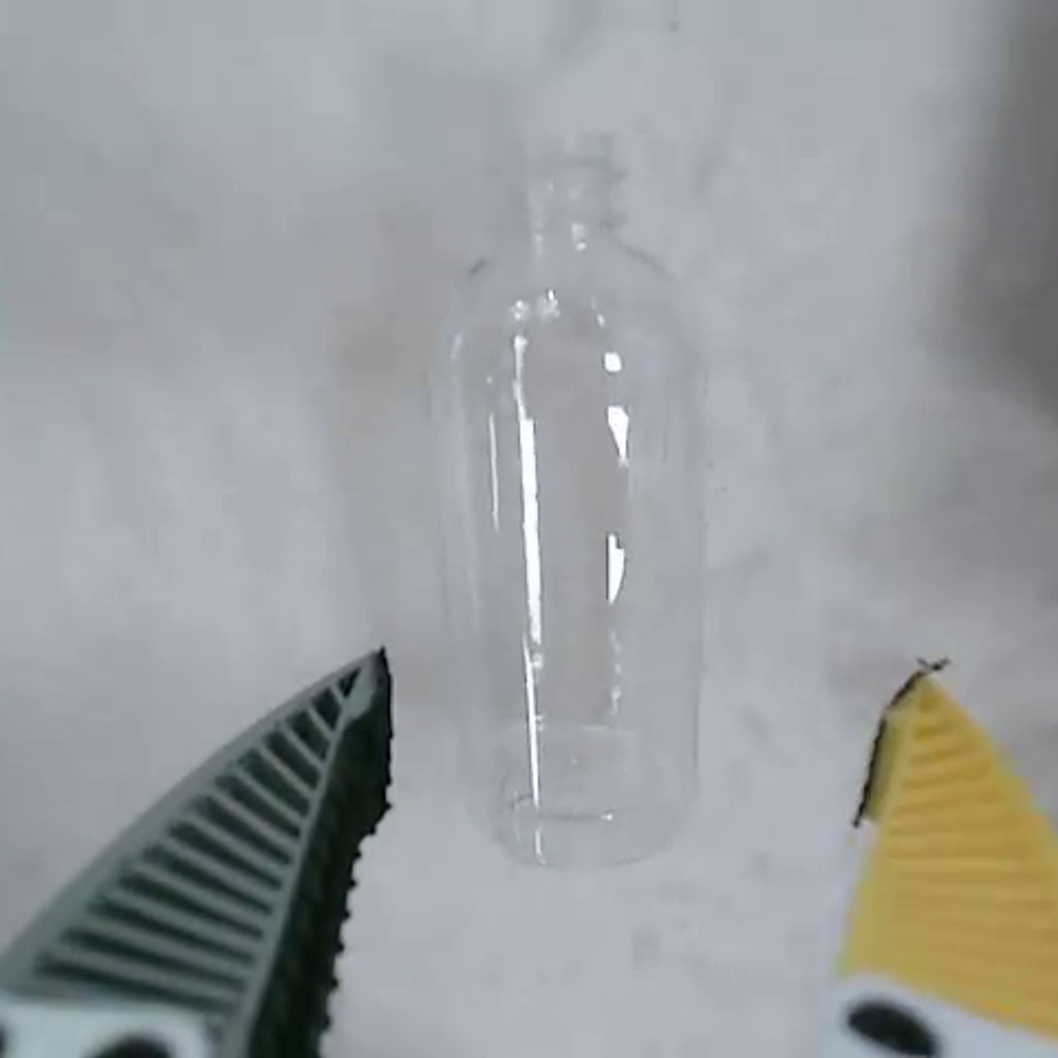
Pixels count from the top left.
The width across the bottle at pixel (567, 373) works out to 0.046 m.
